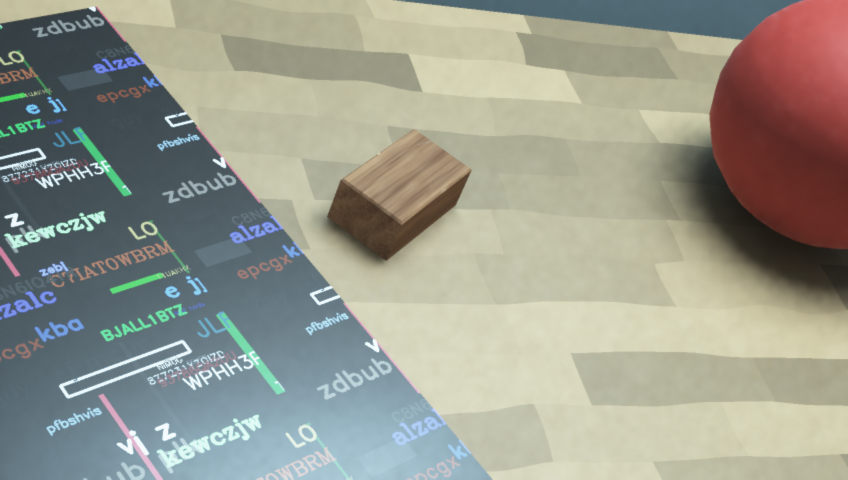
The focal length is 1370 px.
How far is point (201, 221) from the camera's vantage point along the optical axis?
12.73 inches

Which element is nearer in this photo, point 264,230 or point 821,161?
point 264,230

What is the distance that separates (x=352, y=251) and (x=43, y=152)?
0.09m

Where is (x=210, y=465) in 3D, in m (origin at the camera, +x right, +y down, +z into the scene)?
(-0.043, 0.045, 0.275)

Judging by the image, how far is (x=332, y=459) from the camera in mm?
286

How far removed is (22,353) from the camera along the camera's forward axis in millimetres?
280

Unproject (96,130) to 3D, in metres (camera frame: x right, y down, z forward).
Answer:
(-0.080, -0.027, 0.334)

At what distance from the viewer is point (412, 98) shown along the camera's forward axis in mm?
435

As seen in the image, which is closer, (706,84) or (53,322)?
(53,322)

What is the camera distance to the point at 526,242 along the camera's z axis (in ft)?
1.32

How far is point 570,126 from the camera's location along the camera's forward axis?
451 millimetres

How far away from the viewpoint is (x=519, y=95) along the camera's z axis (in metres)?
0.46

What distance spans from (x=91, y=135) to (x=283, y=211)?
65 mm

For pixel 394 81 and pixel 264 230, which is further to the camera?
pixel 394 81

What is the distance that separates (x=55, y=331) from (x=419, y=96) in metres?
0.18

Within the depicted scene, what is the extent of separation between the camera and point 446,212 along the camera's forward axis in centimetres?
39.9

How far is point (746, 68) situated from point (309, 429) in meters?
0.20
